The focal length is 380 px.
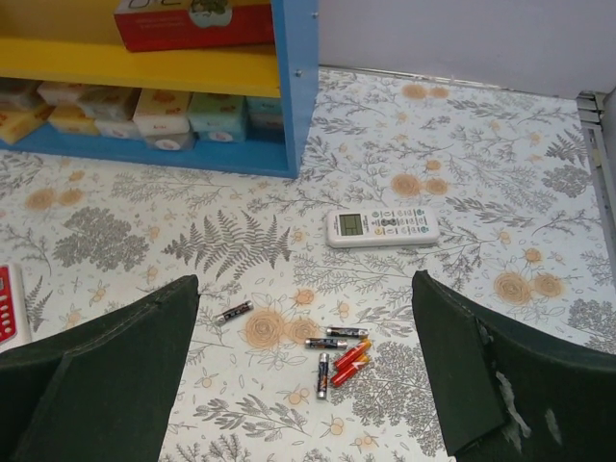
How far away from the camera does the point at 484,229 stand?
1.526 ft

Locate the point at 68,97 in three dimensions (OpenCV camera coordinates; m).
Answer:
(-0.342, -0.197, 0.535)

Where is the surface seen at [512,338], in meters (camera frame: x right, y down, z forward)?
(0.046, 0.023, 0.084)

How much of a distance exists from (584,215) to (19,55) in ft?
2.363

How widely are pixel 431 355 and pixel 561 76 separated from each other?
0.665 meters

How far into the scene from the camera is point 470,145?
54.3cm

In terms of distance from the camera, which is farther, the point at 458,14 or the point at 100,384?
the point at 458,14

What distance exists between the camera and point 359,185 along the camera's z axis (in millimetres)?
508

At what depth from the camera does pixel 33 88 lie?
0.539 meters

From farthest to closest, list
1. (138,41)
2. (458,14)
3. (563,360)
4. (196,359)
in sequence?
(458,14), (138,41), (196,359), (563,360)

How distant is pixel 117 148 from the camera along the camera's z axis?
0.542 metres

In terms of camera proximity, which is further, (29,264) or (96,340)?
(29,264)

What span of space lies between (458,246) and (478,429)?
1.272ft

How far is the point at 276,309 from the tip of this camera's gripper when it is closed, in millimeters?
275

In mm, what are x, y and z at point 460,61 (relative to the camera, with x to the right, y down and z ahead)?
(251, -287, 619)

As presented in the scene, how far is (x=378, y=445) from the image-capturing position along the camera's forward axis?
0.341m

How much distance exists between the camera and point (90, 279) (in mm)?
440

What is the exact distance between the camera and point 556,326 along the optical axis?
0.396 meters

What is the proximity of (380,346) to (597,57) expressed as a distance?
1.817ft

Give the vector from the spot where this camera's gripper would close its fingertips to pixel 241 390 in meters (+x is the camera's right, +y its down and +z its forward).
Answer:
(-0.065, 0.133, 0.221)

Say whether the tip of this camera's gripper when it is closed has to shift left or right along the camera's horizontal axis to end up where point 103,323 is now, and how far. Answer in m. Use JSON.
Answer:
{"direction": "left", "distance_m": 0.050}

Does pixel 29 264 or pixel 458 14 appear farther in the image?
pixel 458 14

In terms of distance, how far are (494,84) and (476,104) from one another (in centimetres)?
8.2

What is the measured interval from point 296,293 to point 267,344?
6.5 centimetres

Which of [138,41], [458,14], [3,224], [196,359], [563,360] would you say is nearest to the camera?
[563,360]

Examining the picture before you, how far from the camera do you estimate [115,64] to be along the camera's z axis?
1.415ft

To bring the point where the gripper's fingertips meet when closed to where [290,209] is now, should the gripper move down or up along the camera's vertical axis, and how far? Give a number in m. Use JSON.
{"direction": "up", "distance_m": 0.052}
